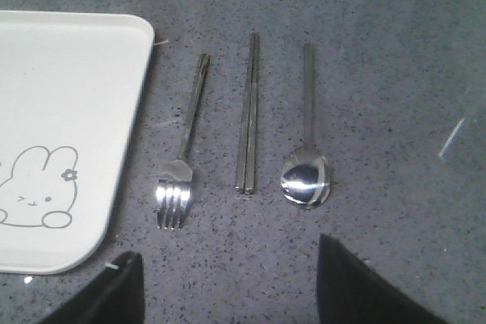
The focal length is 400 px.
What forward advance puts the fingertips level with the spoon?
A) 0.09 metres
B) 0.18 metres
-> B) 0.18 metres
Side of the fork with respect to the end effector: left or right?
A) right
B) left
-> B) left
Tell me whether the jaws would still fall short of the fork once pushed 0.1 metres along their axis.
A) No
B) Yes
-> B) Yes
Fingertips to the white plate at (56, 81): how far?
A) 0.31 metres
B) 0.16 metres
-> A) 0.31 metres
Give me the side offset to the spoon, measured from the fingertips.
A) 0.06 metres left
B) 0.06 metres right
-> B) 0.06 metres right
